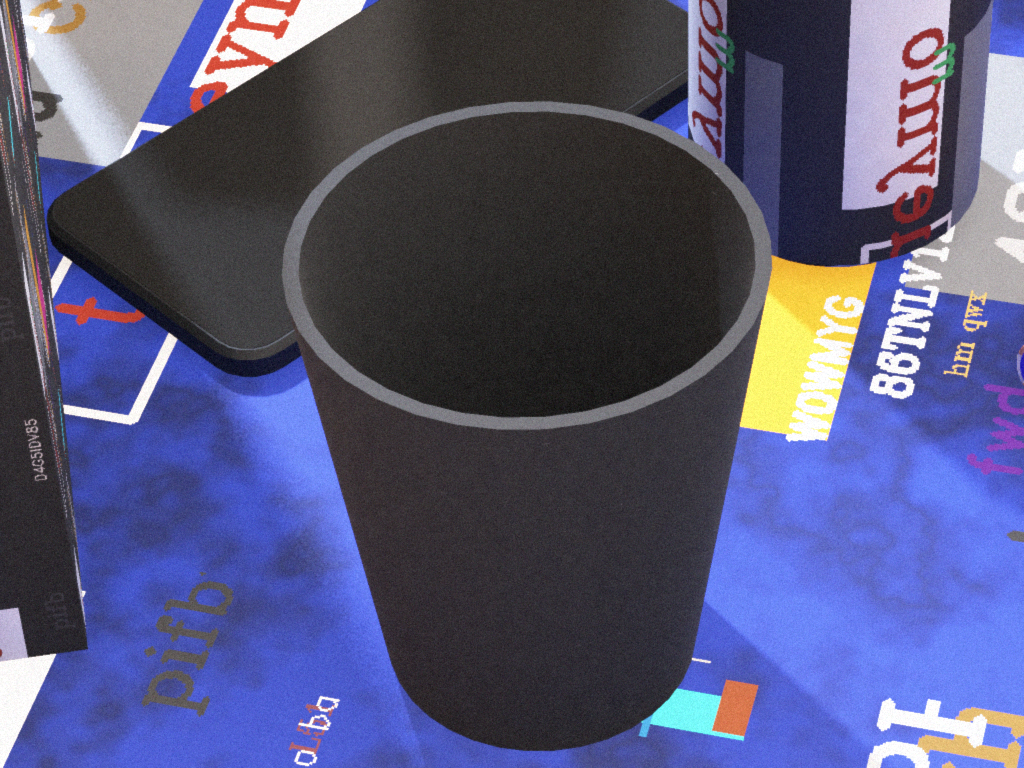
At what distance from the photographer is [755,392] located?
0.74 m

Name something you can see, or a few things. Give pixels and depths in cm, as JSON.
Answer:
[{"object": "cup", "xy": [532, 315], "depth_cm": 67.8}]

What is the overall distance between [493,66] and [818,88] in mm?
110

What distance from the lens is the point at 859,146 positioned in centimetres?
73.4

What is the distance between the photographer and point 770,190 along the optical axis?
2.455ft

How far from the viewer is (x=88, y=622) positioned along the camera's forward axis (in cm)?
69.7

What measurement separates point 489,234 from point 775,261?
121 millimetres

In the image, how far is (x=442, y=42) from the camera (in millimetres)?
816

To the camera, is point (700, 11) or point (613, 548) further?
point (700, 11)

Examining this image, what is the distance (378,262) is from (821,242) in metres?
0.14

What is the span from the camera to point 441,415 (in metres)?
0.59

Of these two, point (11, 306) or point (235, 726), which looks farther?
point (235, 726)

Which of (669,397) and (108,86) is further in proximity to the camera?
(108,86)

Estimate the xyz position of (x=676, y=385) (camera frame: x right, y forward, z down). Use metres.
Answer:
(0.028, 0.595, 0.000)

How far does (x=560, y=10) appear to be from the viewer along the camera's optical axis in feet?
2.70

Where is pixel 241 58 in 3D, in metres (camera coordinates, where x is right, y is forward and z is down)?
(-0.065, 0.827, -0.078)

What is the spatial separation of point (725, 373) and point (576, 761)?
0.10 meters

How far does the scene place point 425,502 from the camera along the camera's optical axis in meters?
0.61
